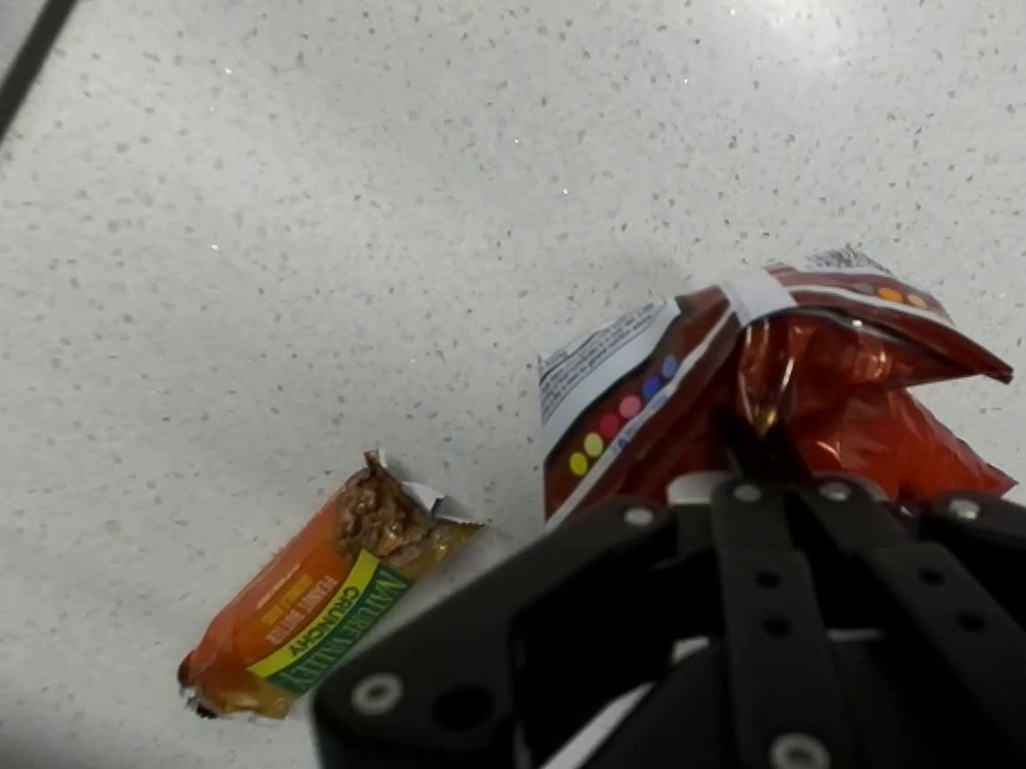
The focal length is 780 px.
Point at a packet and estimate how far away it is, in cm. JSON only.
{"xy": [315, 599], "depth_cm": 27.4}
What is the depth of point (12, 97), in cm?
23.6
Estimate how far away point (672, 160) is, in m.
0.27
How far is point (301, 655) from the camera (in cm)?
28.2
